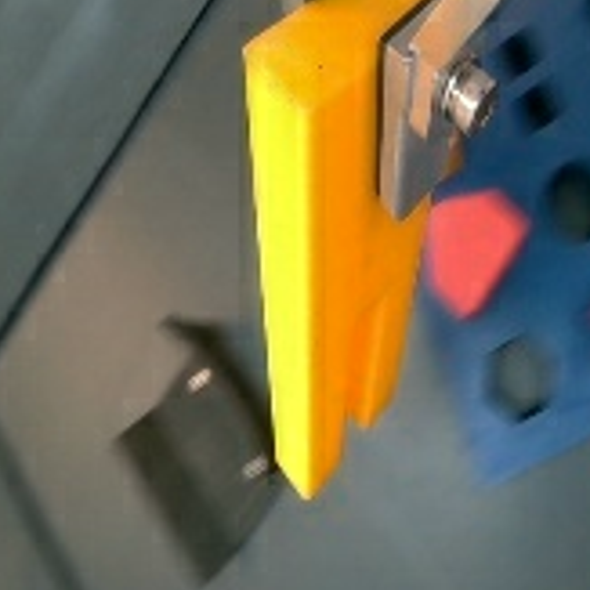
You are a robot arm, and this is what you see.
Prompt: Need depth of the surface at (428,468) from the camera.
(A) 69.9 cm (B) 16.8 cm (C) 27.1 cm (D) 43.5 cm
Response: (D)

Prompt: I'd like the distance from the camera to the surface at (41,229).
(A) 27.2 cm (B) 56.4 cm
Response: (B)

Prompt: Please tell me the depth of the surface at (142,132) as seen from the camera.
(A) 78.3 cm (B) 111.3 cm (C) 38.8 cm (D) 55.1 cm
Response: (D)

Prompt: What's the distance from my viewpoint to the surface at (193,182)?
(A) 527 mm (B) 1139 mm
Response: (A)

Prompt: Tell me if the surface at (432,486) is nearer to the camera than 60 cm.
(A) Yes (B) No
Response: (A)

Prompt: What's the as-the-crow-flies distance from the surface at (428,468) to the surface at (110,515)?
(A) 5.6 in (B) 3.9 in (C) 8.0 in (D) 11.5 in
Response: (D)

